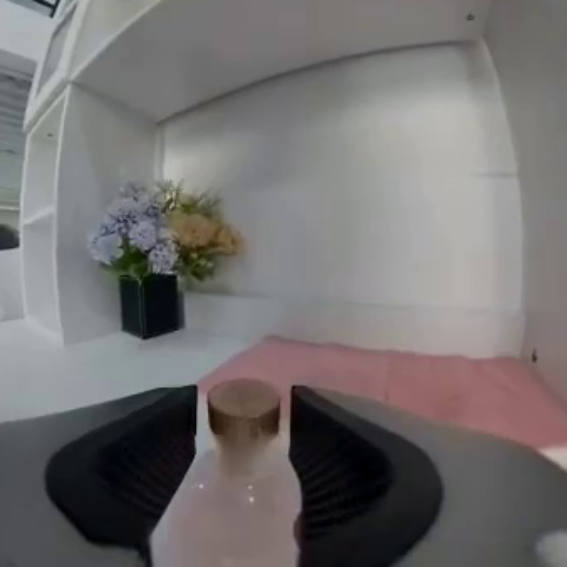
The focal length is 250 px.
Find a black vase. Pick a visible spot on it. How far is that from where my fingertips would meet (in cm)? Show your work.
Where the fingertips would meet: pixel (235, 388), depth ≈ 10.7 cm
Black vase: pixel (153, 314), depth ≈ 44.9 cm
Ahead = object depth − fingertip depth = 44.9 − 10.7 = 34.2 cm
Right of the fingertips ≈ -17.4 cm
Down from the fingertips ≈ 3.2 cm
Total distance = √(ahead² + right² + down²) = √(34.2² + (-17.4)² + 3.2²) = 38.5 cm
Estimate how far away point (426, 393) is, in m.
0.21
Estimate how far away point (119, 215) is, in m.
0.35
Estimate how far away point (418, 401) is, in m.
0.20
